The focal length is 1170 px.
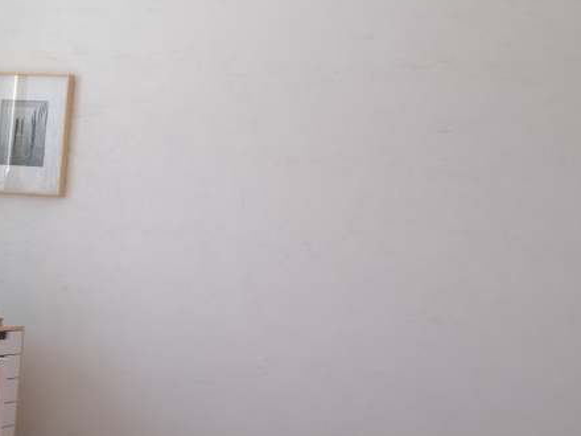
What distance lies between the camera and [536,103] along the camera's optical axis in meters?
4.50

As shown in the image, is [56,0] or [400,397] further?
[56,0]

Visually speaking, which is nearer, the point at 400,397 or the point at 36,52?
the point at 400,397

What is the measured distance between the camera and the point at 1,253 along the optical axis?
201 inches

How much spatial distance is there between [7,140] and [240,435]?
1629mm

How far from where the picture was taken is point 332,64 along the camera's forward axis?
474cm

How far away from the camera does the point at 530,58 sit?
451 cm

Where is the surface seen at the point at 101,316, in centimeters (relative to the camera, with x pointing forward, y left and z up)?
(496, 80, -42)

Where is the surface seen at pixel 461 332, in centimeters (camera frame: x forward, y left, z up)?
(452, -66, -44)

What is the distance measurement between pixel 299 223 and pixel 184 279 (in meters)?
0.54

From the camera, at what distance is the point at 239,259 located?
4797 millimetres

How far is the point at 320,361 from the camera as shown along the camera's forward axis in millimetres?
4675

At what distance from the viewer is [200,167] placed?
487 centimetres

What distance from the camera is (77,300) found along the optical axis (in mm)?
4992

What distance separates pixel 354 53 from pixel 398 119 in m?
0.33

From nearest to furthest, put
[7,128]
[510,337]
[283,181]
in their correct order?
[510,337]
[283,181]
[7,128]

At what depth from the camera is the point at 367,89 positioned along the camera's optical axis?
15.4ft

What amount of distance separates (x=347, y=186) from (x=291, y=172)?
0.25m

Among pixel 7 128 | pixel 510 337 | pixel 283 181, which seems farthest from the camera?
pixel 7 128

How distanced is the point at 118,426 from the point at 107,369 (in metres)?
0.24

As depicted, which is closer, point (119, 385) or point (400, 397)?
point (400, 397)

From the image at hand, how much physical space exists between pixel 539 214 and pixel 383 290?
2.20 feet

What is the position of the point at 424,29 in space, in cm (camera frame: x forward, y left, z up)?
(464, -53, 75)
